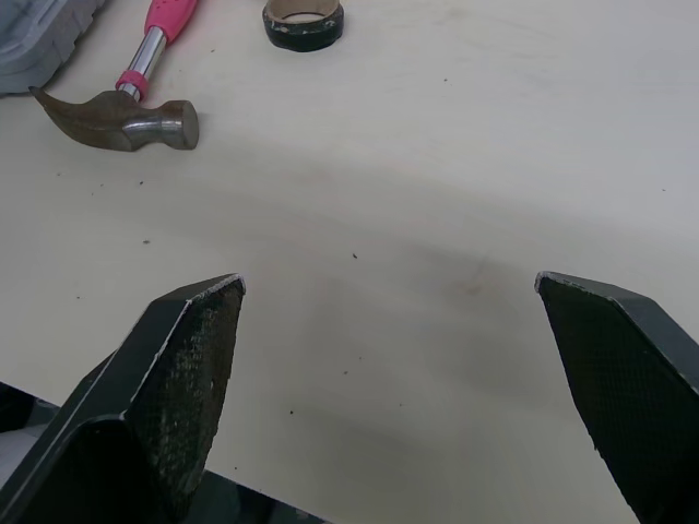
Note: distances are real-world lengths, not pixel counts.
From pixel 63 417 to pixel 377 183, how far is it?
13.6cm

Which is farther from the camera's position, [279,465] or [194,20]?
[194,20]

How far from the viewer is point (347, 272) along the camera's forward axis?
5.91 inches

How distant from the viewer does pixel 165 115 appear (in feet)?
0.584

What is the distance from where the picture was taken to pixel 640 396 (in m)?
0.066

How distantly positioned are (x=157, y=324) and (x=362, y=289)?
88 mm

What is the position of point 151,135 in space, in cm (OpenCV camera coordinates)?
(-8.4, -5.4, 17.9)

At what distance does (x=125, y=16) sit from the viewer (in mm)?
231

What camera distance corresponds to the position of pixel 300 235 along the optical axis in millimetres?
158

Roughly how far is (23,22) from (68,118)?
0.074 meters

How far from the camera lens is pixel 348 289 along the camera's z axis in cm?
14.6

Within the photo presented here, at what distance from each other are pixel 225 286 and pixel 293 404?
0.052 meters

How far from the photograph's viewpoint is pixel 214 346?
8.1 cm

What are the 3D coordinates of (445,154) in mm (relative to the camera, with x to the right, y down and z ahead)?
(40, -46, 179)

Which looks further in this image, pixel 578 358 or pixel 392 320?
pixel 392 320

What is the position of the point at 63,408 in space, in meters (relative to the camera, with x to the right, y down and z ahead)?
(-0.038, 0.019, 0.056)

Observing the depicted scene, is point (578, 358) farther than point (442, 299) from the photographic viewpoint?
No

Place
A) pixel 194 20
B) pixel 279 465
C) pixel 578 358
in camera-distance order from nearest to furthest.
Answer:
pixel 578 358 → pixel 279 465 → pixel 194 20

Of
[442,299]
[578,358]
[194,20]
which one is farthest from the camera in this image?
[194,20]

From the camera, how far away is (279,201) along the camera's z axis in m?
0.166

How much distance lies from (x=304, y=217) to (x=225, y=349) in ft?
0.270

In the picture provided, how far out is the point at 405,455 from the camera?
117 mm

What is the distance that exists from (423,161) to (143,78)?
0.134 metres
